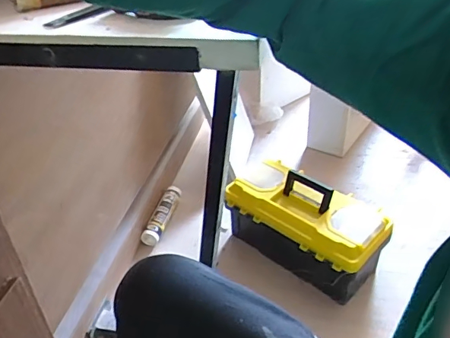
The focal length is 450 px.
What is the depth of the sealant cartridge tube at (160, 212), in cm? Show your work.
Endpoints: (175, 186), (146, 245)
Physical size ~ 19.9 cm
Size in the image = sqrt((175 - 146)**2 + (245 - 186)**2) = 66 px
Distance = focal length * physical size / size in the image = 450 * 19.9 / 66 = 135.7 cm
